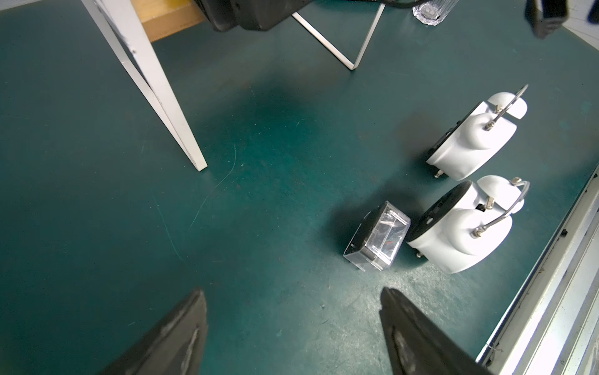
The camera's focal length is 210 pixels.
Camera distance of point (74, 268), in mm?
~207 mm
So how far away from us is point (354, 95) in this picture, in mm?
~333 mm
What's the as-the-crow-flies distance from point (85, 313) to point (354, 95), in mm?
~402 mm
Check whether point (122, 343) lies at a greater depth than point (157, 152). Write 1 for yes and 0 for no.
0
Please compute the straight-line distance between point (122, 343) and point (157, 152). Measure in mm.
~185 mm
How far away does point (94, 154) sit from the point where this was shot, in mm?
~250 mm
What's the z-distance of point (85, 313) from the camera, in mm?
~195 mm
